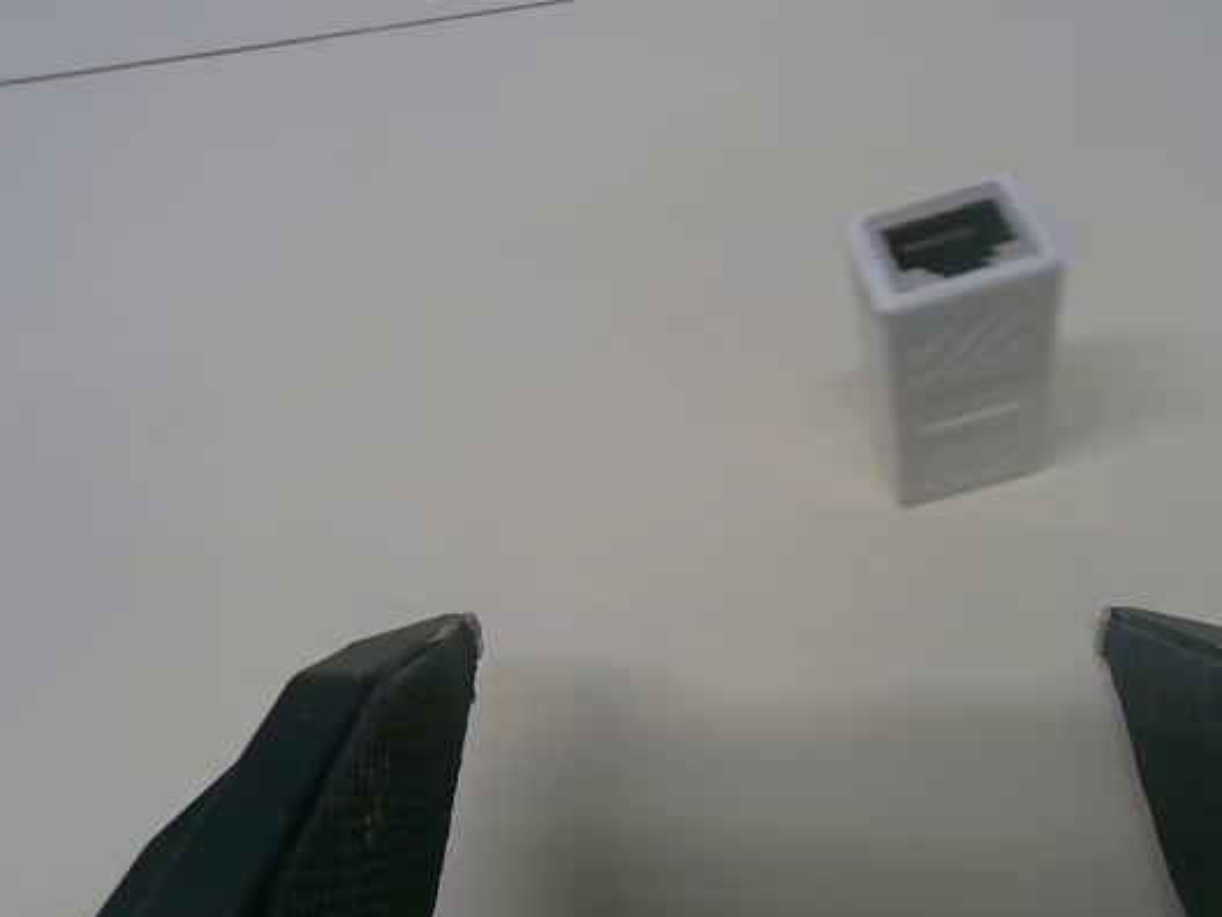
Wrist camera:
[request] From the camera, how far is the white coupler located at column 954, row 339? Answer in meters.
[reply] 0.095 m, roughly.
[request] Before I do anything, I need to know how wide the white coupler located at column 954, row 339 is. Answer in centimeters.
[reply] Best guess: 2.0 cm.
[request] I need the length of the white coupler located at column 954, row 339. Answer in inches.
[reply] Roughly 1.4 in.
